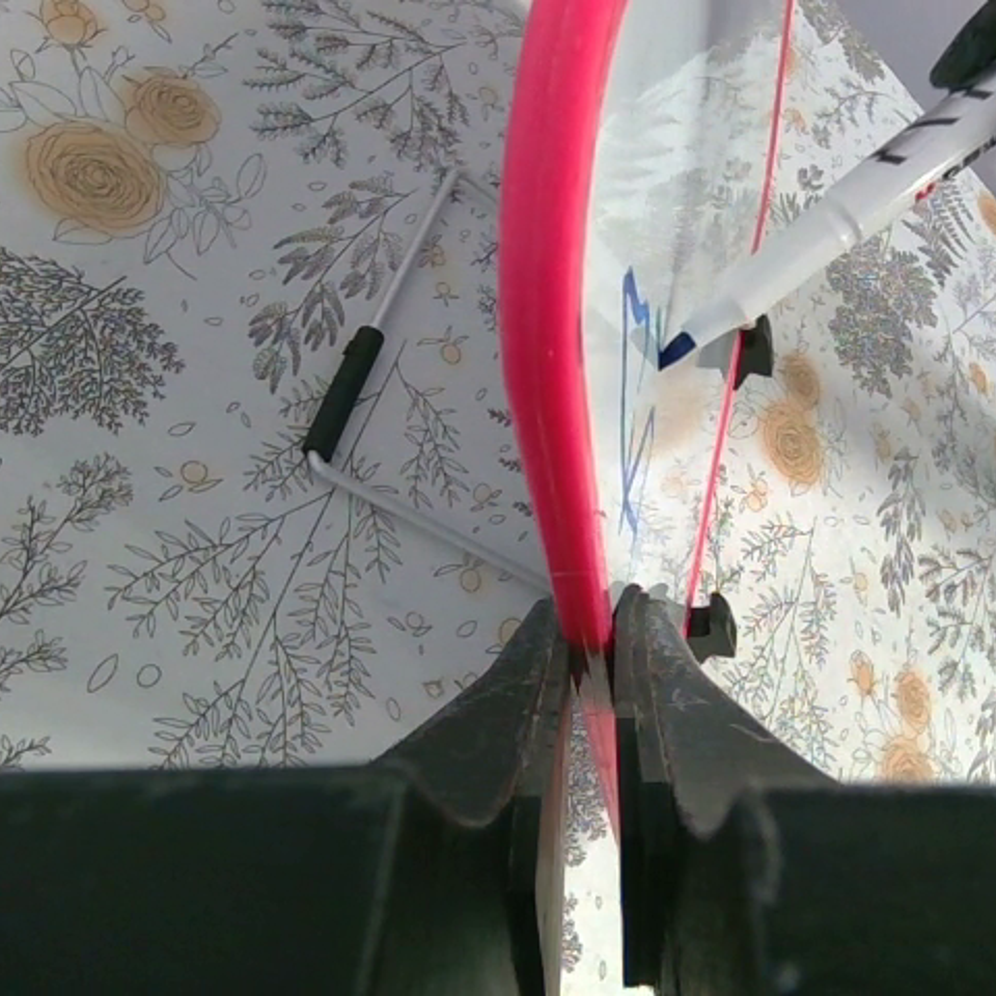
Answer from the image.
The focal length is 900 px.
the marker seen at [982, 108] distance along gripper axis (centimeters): 4.4
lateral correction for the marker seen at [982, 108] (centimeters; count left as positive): -5.5
